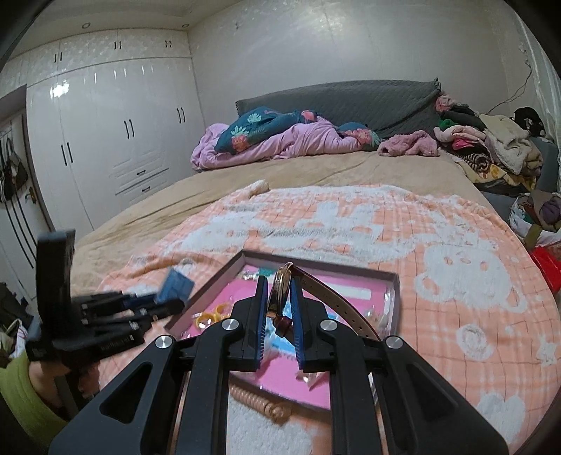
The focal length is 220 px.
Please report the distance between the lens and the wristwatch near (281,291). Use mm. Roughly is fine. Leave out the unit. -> 114
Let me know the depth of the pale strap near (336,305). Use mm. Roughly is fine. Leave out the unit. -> 125
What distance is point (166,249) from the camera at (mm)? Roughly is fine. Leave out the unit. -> 566
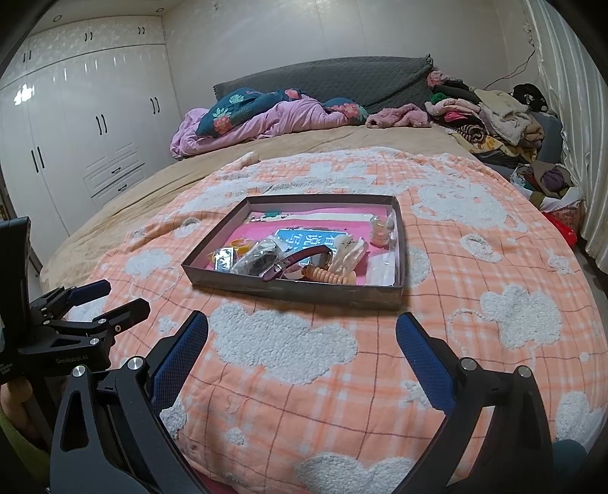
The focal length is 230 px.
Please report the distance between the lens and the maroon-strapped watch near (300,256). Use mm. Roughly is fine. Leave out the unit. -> 290
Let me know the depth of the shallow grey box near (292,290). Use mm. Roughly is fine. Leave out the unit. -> 268
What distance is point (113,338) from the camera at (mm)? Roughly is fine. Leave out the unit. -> 115
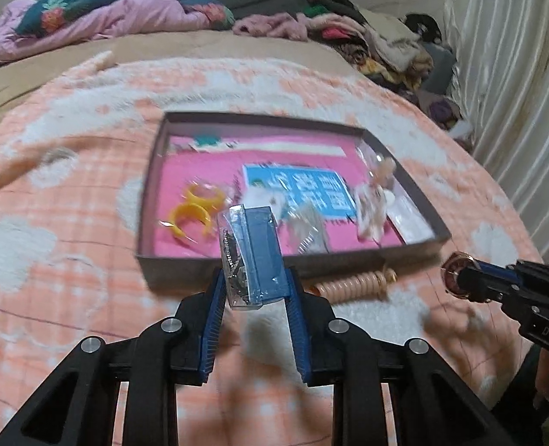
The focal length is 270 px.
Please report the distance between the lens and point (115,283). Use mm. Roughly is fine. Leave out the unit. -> 177
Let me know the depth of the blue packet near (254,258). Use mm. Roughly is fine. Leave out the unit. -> 108
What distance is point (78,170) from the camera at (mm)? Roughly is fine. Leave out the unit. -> 248
